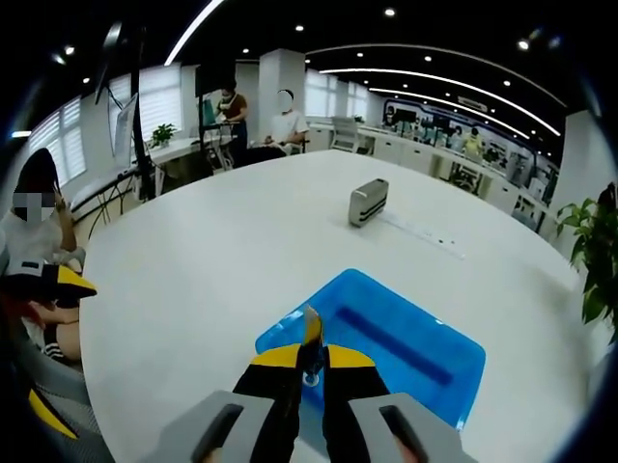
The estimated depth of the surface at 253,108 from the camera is 3405 mm.
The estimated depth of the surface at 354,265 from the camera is 282 mm.
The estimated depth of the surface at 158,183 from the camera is 1441 mm.
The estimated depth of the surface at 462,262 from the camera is 292 mm.
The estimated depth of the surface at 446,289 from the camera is 244 mm.
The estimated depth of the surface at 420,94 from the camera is 3595 mm.
